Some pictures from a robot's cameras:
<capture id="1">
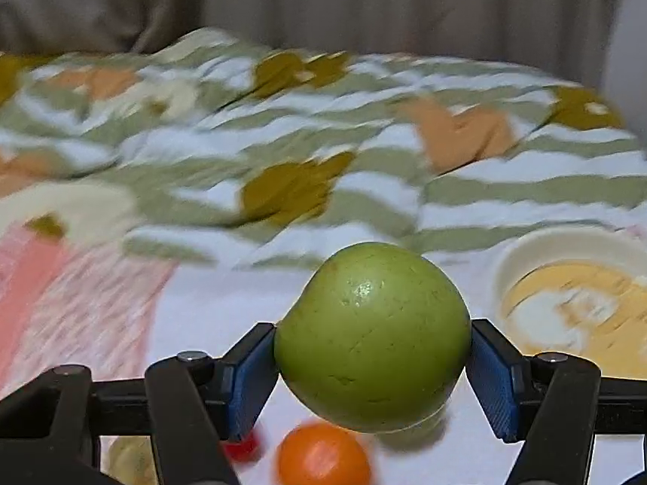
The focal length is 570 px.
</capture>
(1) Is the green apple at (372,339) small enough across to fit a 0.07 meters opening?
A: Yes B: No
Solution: A
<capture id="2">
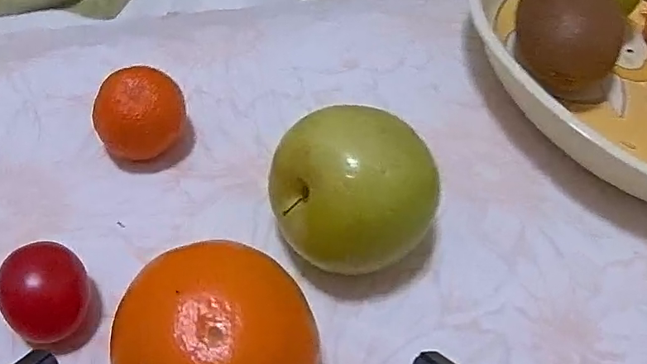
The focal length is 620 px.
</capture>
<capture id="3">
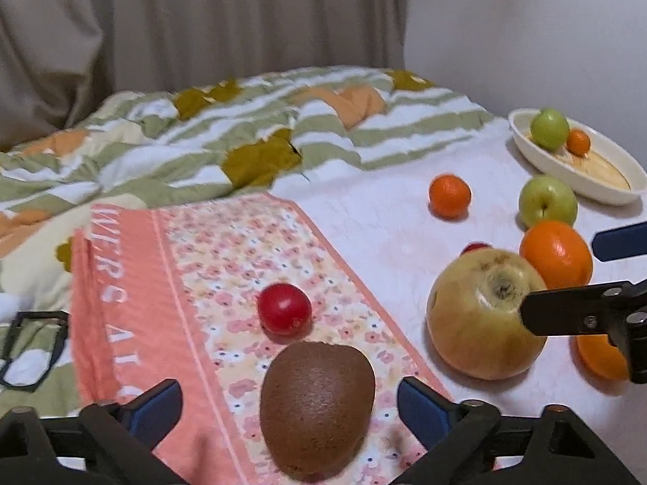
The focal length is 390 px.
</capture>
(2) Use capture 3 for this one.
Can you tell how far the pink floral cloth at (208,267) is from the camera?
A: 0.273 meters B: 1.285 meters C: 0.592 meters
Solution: A
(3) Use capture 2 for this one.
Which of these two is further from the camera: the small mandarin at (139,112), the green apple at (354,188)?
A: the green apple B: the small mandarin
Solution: B
